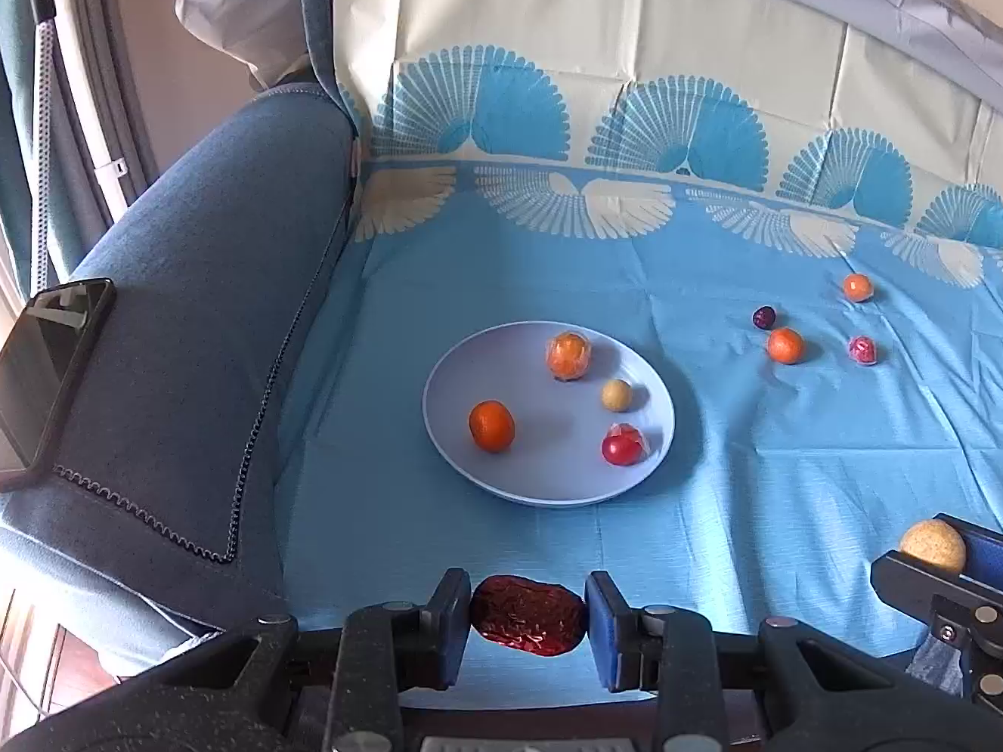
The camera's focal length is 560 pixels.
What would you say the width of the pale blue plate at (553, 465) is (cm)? Maybe 18.9cm.
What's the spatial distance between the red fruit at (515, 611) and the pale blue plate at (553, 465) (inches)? approx 10.9in
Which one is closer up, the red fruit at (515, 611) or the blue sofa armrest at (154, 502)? The red fruit is the nearer one.
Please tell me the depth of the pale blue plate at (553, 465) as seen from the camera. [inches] Close to 16.0in.
